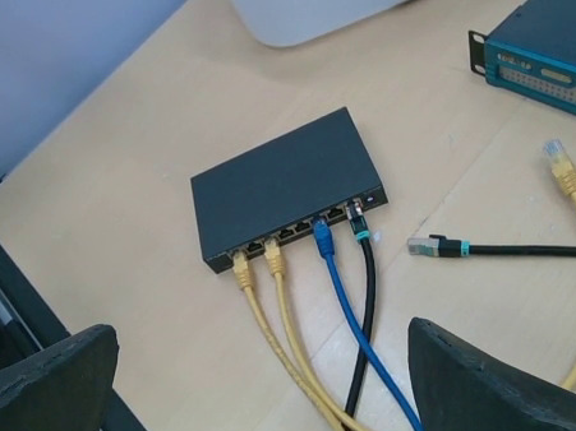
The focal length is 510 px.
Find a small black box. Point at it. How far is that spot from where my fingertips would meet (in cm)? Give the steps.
Where the fingertips would meet: pixel (260, 334), depth ~ 14.9 cm
Small black box: pixel (266, 194), depth ~ 42.6 cm
Ahead = object depth - fingertip depth = 42.6 - 14.9 = 27.7 cm
Right of the fingertips ~ -0.5 cm
Down from the fingertips ~ -8.2 cm
Total distance = sqrt(ahead**2 + right**2 + down**2) = sqrt(27.7**2 + (-0.5)**2 + (-8.2)**2) = 28.9 cm
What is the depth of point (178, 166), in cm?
52.6
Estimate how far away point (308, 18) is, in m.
0.513
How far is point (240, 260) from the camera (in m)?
0.409
